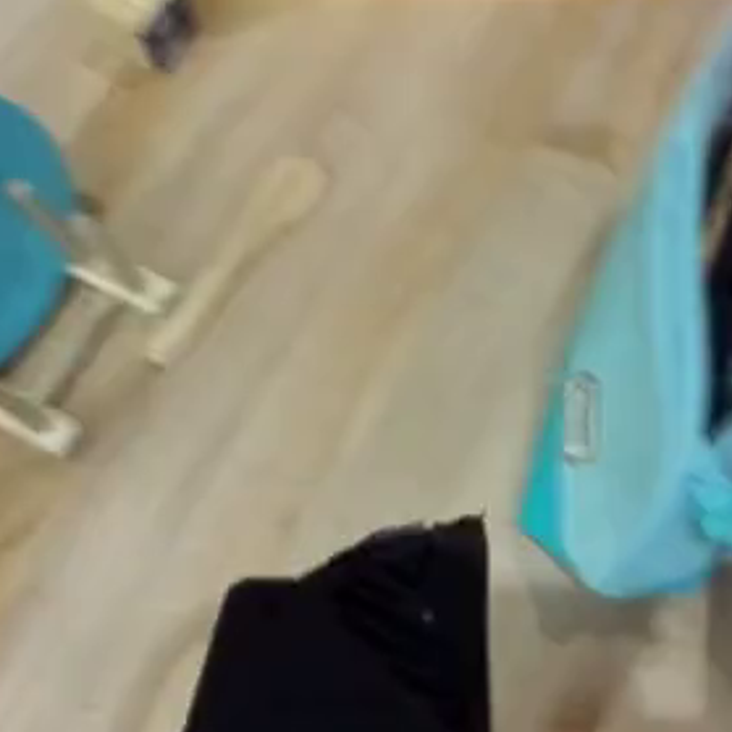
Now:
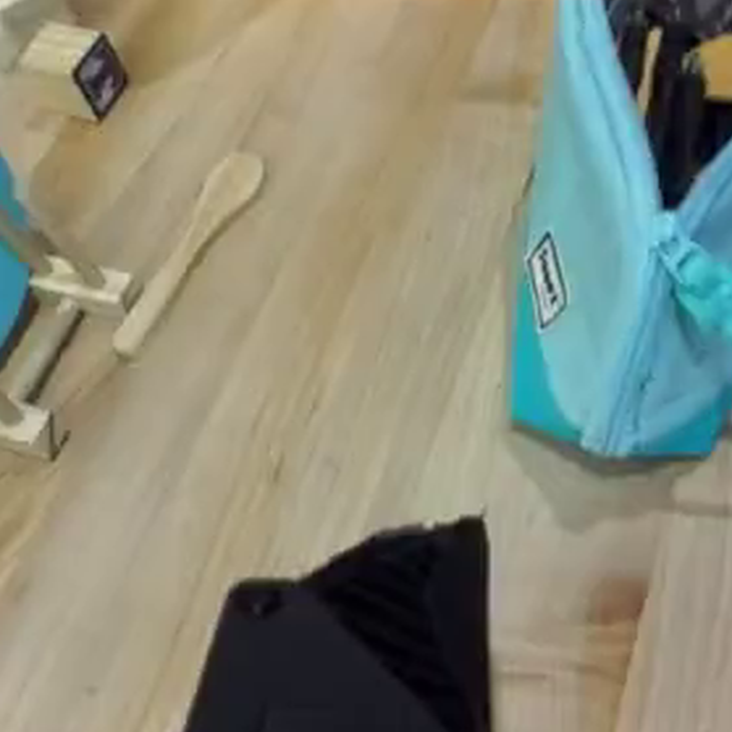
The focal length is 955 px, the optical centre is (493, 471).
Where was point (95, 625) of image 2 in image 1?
[101, 643]
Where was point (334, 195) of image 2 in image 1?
[388, 225]
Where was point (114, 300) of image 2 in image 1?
[151, 308]
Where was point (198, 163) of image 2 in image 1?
[253, 153]
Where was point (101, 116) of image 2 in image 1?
[160, 68]
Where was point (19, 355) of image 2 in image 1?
[49, 347]
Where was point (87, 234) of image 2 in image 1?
[133, 206]
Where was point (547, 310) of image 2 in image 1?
[575, 446]
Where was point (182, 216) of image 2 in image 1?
[230, 213]
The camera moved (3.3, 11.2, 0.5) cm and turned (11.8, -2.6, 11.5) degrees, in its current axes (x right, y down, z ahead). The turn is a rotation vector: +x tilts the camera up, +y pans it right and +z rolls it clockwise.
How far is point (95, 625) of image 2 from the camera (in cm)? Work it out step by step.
In image 1: (101, 643)
Lens distortion: small
Corrected for the turn = (101, 643) rotated by (-11.8, 2.6, -11.5) degrees = (190, 928)
Disparity in y = 928 − 625 = 303 px
Pixels from centre = 928 − 471 = 457 px
Depth = (focal length × move down − pixels from centre × move ahead) ÷ disparity = (955 × 11.2 − 457 × 0.5) ÷ 303 = (10696 − 228.5) ÷ 303 = 10467.5 ÷ 303 = 34.5 cm
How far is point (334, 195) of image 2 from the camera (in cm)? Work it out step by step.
In image 1: (388, 225)
Lens distortion: small
Corrected for the turn = (388, 225) rotated by (-11.8, 2.6, -11.5) degrees = (408, 447)
Disparity in y = 447 − 195 = 252 px
Pixels from centre = 447 − 471 = -24 px
Depth = (focal length × move down − pixels from centre × move ahead) ÷ disparity = (955 × 11.2 − (-24) × 0.5) ÷ 252 = (10696 − (-12)) ÷ 252 = 10708 ÷ 252 = 42.5 cm
